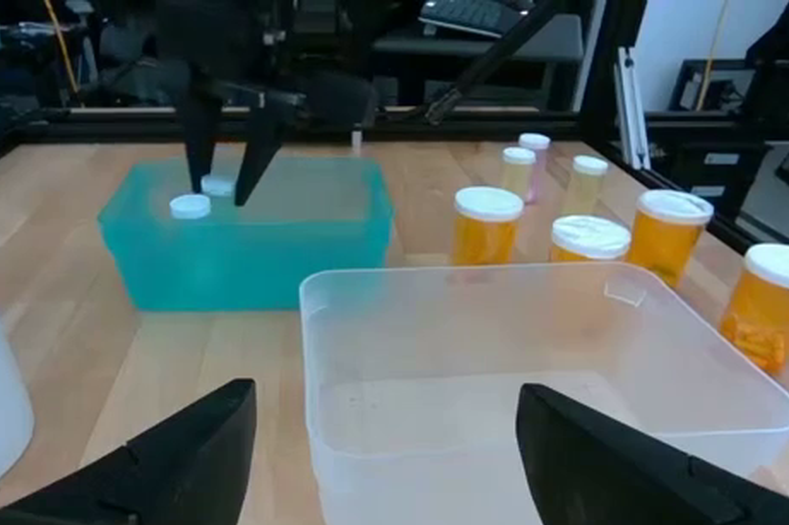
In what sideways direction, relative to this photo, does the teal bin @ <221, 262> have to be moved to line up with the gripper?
Right
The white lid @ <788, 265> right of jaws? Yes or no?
Yes
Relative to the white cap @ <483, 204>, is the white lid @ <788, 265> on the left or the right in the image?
Right
